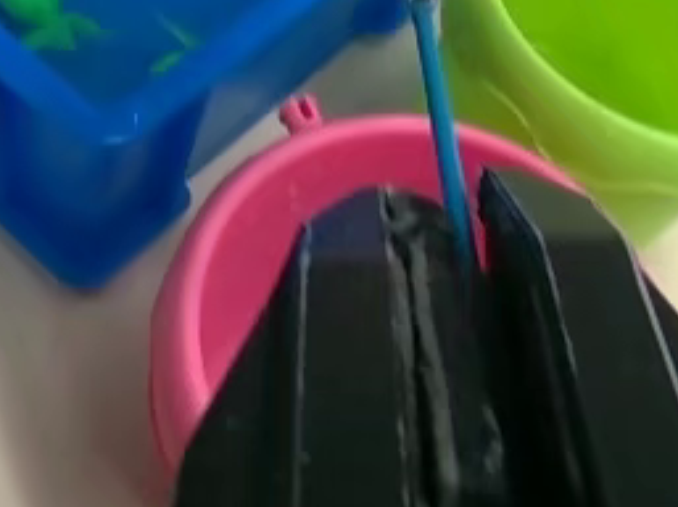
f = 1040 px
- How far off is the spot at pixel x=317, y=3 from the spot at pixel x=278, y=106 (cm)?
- Roughly 5.7 cm
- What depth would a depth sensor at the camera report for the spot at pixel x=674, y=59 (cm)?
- Roughly 33.4 cm
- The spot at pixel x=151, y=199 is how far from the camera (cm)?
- Roughly 28.5 cm
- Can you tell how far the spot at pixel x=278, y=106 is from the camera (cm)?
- Roughly 32.4 cm
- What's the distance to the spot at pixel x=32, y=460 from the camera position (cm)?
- Roughly 28.2 cm
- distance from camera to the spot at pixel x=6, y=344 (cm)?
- Roughly 29.4 cm
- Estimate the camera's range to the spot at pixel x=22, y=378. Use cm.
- Roughly 29.1 cm
